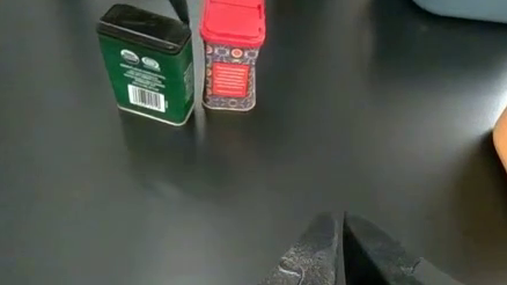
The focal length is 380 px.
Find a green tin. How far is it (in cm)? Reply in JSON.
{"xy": [144, 37], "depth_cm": 25.0}
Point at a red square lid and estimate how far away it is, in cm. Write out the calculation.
Location: (234, 14)
Endpoints: (203, 12), (264, 20)
Size in the image = √((264 - 203)² + (20 - 12)²) = 62 px
Actual size ≈ 4.5 cm
Distance = focal length · actual size / size in the image = 380 · 4.5 / 62 = 27.6 cm
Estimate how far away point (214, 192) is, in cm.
28.7
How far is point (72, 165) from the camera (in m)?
0.274
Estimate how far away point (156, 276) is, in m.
0.245
